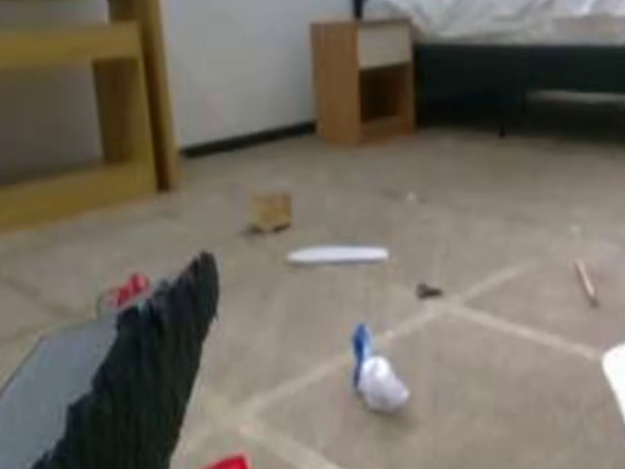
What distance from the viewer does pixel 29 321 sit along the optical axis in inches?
67.04

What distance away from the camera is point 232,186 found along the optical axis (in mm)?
2768

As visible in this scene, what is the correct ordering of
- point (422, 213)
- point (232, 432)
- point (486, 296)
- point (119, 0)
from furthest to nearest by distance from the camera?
point (119, 0), point (422, 213), point (486, 296), point (232, 432)

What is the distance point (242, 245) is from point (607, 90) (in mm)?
1654

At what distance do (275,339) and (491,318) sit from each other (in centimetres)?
44.6

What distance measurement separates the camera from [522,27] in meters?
3.030

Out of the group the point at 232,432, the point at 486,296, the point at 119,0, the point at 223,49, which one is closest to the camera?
the point at 232,432

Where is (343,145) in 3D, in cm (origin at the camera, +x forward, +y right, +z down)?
(332.4, 16.1, -31.5)

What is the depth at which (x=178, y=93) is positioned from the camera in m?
3.260

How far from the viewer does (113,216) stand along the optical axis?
8.270 ft

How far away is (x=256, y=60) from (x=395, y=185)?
3.995 feet

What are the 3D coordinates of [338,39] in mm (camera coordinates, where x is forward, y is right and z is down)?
(3294, 133, -678)

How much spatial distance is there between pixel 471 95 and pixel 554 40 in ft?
2.394

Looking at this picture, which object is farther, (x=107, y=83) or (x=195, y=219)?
(x=107, y=83)

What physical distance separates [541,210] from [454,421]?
3.683 feet

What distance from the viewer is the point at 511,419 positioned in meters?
1.048

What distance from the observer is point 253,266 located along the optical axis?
186.8 cm

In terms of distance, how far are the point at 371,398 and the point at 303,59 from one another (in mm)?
2680

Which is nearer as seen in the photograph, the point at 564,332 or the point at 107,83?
the point at 564,332

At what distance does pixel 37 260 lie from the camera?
2.115 metres

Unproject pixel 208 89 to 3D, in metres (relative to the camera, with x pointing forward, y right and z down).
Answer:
(3.343, -0.458, -0.495)

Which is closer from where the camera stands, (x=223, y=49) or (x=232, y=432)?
(x=232, y=432)

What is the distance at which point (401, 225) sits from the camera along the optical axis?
2.080 metres
